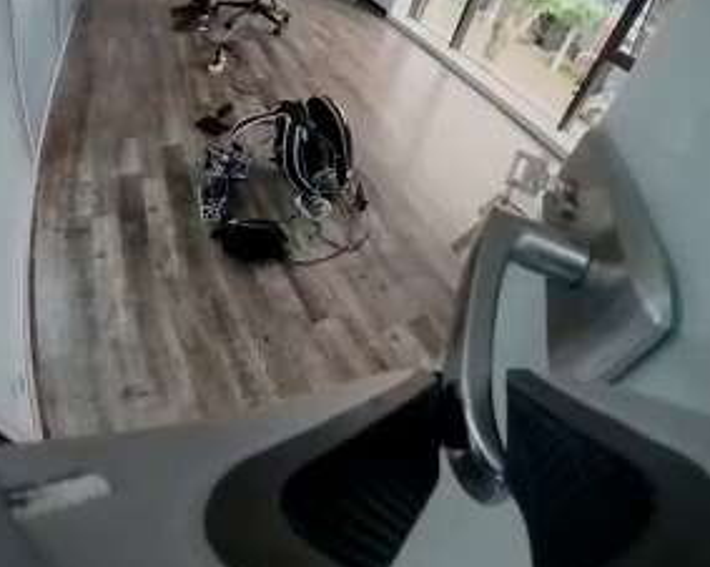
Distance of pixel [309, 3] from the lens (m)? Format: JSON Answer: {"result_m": 3.40}
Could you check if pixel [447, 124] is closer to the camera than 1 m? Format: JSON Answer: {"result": false}
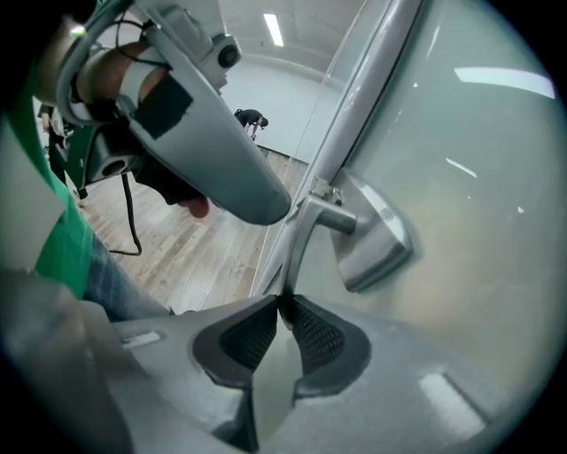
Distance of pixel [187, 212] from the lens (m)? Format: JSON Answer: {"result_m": 1.30}
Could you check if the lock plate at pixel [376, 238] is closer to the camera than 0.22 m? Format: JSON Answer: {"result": true}
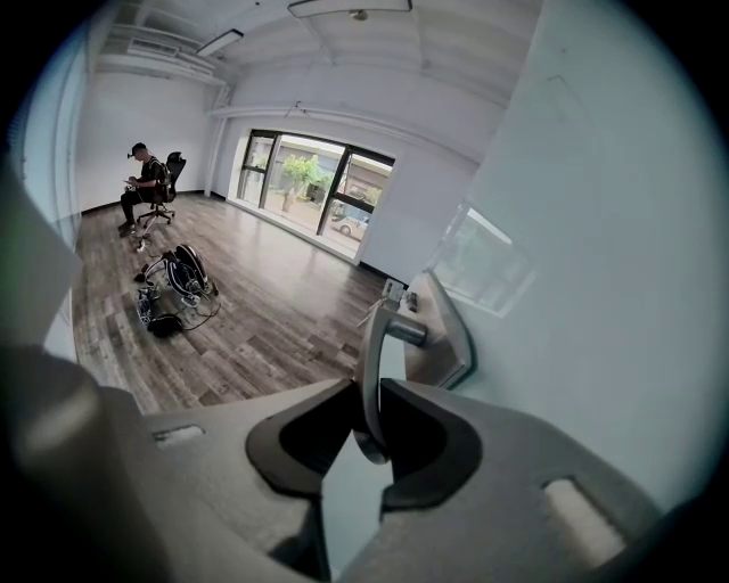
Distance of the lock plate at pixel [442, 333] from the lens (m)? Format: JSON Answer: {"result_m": 0.13}
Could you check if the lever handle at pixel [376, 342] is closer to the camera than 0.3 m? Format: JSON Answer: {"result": true}
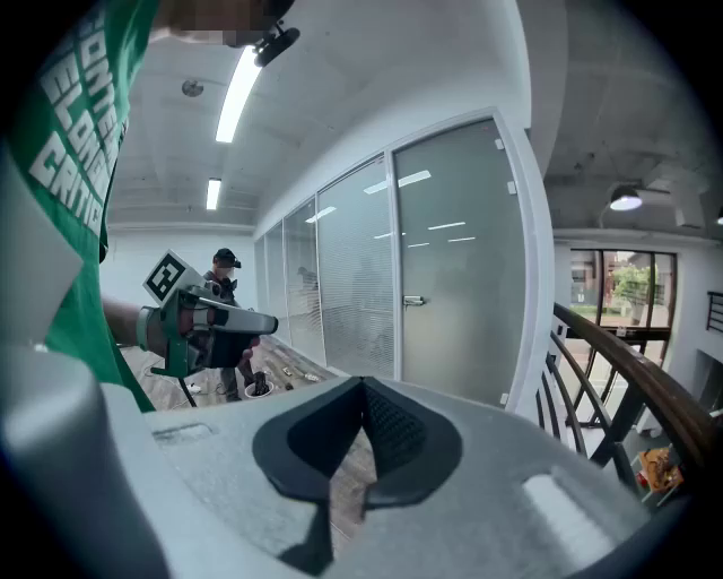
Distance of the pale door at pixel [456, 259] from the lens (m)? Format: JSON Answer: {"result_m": 1.08}
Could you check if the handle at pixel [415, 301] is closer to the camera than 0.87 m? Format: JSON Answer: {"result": false}
